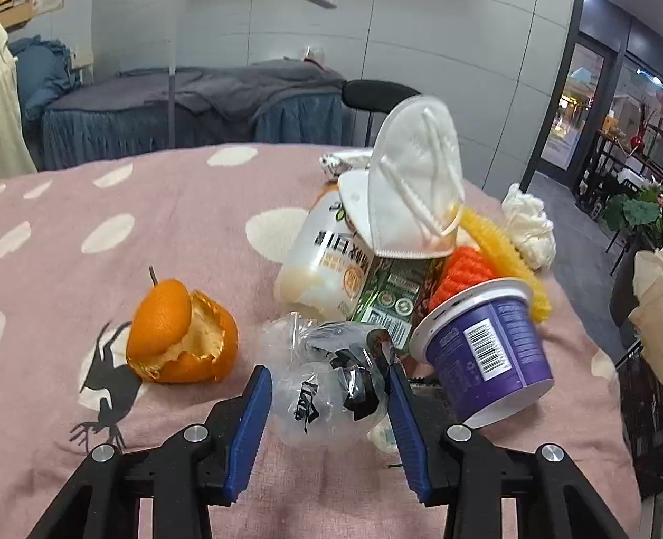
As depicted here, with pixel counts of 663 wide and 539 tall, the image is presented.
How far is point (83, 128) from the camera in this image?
0.978 metres

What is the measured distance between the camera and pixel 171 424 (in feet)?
0.482

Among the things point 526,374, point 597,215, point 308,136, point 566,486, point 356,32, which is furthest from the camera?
point 597,215

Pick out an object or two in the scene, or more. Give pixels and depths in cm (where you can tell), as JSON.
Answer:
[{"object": "white face mask", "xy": [413, 190], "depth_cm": 20.9}, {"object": "crumpled white tissue", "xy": [529, 227], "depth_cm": 26.6}, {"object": "green carton", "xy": [392, 291], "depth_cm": 22.3}, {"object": "purple cup", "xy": [487, 343], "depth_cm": 15.7}, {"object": "orange peel", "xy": [181, 333], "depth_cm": 16.1}, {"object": "crumpled clear plastic wrapper", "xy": [313, 396]}]

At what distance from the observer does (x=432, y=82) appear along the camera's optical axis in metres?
1.050

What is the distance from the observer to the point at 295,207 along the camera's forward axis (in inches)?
12.56

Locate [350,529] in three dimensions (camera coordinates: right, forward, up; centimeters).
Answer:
(0.9, 11.7, -12.2)

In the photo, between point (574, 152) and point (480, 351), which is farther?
point (574, 152)

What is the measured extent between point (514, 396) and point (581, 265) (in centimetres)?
258.5

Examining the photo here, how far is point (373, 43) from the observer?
3.455 ft

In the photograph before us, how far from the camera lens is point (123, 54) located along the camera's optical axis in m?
1.552

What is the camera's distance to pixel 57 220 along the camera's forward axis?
318mm

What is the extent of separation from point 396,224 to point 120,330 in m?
0.208

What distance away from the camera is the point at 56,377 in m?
0.162

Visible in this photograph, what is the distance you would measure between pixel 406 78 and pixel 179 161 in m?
1.032

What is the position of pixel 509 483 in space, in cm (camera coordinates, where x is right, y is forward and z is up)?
(4.4, 5.7, -5.1)

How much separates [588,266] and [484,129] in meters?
1.787

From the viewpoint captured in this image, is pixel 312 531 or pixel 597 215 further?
pixel 597 215
